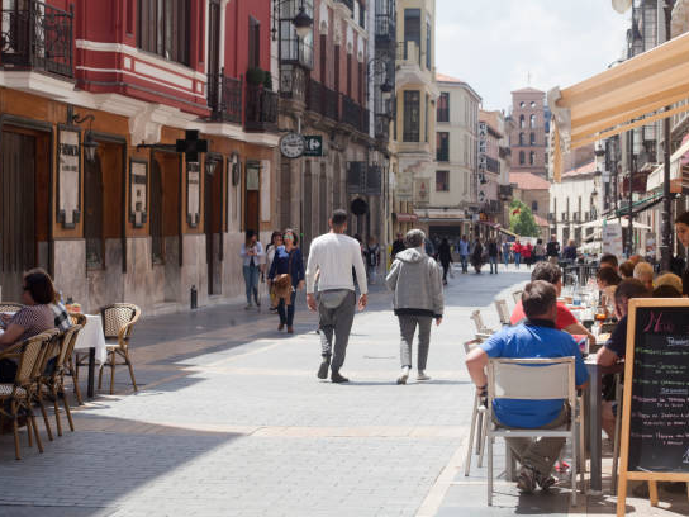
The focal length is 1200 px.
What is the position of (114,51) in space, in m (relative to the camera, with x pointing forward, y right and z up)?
(20.55, -3.92, 3.53)

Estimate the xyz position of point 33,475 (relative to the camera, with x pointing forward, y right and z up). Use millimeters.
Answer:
(8230, -2125, -1484)

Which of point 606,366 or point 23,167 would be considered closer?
point 606,366

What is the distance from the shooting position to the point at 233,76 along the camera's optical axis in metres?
29.2

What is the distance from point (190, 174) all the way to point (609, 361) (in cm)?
2003

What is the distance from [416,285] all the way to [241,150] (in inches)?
681

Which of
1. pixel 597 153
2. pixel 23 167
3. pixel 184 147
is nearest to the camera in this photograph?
pixel 23 167

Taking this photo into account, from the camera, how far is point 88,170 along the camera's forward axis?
21.6 meters

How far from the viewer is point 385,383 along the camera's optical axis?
1356 cm

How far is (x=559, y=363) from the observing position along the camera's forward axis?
23.5 feet

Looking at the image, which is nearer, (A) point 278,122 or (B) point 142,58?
(B) point 142,58

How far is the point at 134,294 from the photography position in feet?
76.2

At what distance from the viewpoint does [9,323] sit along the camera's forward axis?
31.8ft

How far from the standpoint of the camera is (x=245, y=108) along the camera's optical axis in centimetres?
3040

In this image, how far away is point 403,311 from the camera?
13575 millimetres

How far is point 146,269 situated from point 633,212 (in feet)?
90.7

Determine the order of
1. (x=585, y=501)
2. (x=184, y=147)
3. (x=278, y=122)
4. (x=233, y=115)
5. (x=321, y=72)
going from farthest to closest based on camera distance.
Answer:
(x=321, y=72) → (x=278, y=122) → (x=233, y=115) → (x=184, y=147) → (x=585, y=501)

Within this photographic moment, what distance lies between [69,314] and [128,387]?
87.6 inches

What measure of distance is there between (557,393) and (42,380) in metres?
4.33

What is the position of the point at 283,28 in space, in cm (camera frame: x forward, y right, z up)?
(3407, -174, 651)

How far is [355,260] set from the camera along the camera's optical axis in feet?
44.4

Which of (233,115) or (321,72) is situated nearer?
(233,115)

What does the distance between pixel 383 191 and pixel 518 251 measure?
23244mm
